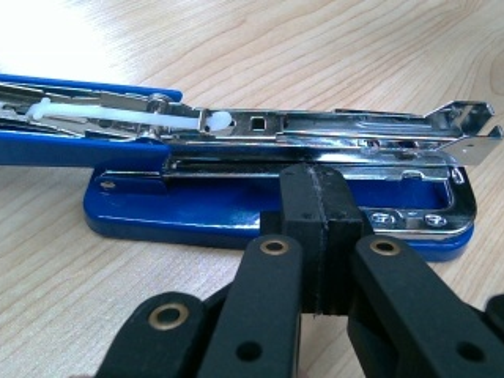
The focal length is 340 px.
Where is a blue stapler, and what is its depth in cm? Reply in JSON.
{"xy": [186, 161], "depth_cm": 10.6}
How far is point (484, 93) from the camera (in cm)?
17.7
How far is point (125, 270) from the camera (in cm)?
10.9
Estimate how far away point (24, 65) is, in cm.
15.8
